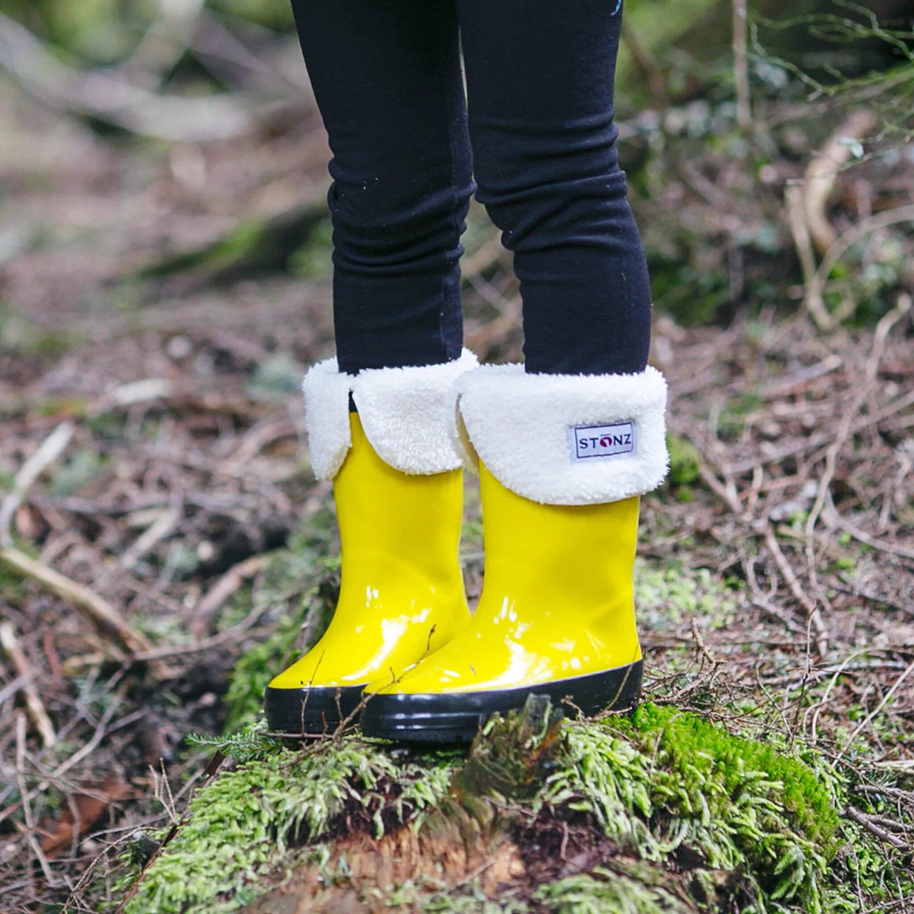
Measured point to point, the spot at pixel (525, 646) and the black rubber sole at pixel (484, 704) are five centimetres apart.
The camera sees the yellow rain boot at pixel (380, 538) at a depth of one hundred five centimetres.
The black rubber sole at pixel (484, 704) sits ninety-three centimetres from the camera.
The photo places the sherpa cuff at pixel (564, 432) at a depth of ninety-four centimetres.
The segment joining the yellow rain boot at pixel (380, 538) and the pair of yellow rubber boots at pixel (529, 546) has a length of fourteen centimetres.
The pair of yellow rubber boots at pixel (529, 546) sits ninety-six centimetres from the camera.
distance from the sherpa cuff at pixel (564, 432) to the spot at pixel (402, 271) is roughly nineteen centimetres
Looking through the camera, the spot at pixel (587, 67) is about ninety-one centimetres away.
